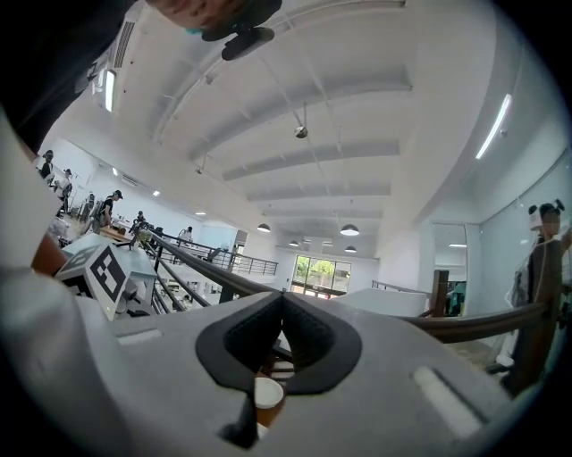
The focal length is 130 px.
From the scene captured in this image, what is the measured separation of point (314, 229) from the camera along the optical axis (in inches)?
246.63

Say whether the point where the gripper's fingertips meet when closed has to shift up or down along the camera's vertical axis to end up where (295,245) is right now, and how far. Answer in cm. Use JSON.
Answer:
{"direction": "down", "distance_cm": 93.6}

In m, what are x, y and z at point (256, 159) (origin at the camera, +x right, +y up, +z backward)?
(-0.816, 1.877, -3.600)

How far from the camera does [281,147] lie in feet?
10.083

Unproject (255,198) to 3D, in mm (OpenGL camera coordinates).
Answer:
(-1174, 1043, -5259)

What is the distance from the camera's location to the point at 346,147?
8.704 ft

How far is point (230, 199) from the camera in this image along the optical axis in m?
4.957

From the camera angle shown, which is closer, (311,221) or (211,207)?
(211,207)

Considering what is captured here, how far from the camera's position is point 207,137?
9.410 ft

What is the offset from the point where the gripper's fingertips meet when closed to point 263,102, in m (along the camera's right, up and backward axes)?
(-0.386, 2.317, -1.855)

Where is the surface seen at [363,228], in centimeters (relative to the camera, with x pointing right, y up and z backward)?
(335.6, -14.7, -526.5)

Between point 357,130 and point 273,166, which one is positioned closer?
point 357,130

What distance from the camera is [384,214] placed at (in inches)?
160.98

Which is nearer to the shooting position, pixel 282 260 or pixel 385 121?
pixel 385 121

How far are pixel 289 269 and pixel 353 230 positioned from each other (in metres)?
3.679

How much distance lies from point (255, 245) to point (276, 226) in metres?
1.388

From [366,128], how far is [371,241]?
4800 millimetres

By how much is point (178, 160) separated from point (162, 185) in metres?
0.936

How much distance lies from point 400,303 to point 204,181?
18.738ft

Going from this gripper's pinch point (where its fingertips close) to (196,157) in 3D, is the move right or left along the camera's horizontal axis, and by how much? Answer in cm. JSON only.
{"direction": "left", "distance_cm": 273.0}

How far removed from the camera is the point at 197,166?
12.709 feet

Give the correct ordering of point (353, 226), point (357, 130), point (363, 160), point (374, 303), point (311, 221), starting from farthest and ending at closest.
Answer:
point (311, 221)
point (353, 226)
point (363, 160)
point (357, 130)
point (374, 303)

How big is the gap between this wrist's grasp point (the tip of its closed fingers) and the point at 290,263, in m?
6.271

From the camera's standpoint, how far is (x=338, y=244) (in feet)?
19.344

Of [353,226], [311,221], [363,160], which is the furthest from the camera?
[311,221]

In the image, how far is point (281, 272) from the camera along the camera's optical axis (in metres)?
6.069

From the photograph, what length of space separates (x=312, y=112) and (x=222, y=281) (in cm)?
288.5
